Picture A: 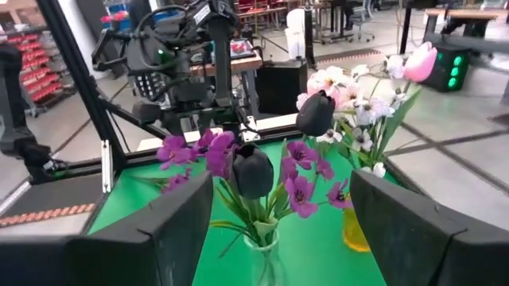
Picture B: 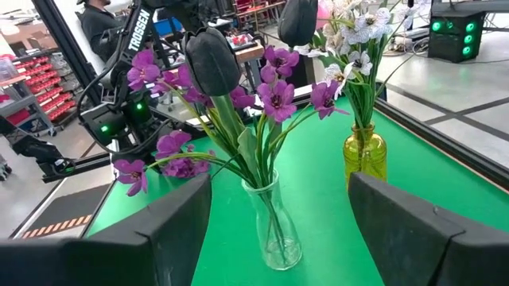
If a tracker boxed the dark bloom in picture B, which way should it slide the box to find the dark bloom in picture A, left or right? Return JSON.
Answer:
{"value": "right"}
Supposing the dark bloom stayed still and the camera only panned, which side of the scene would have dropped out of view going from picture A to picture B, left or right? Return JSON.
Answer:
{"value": "left"}
